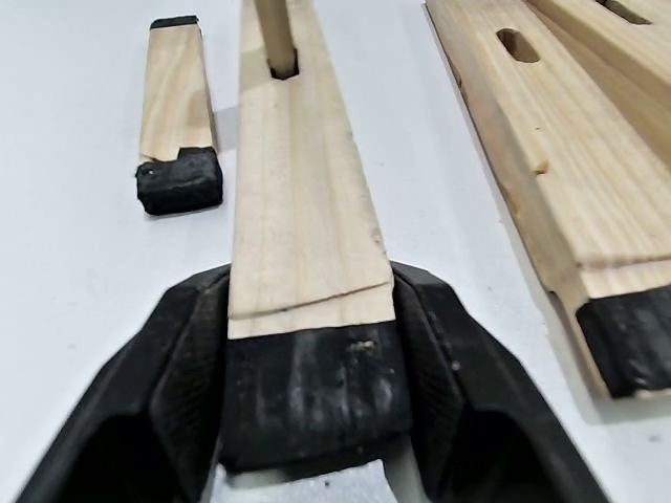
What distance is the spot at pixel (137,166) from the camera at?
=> 0.119 m
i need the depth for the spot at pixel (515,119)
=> 0.113 m
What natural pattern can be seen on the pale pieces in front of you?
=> Wood grain
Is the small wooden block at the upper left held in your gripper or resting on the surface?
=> It is resting on the white surface, outside your gripper.
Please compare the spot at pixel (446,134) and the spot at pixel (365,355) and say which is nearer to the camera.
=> the spot at pixel (365,355)
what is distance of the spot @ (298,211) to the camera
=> 0.091 m
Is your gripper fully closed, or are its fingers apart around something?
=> Apart, around a wooden piece
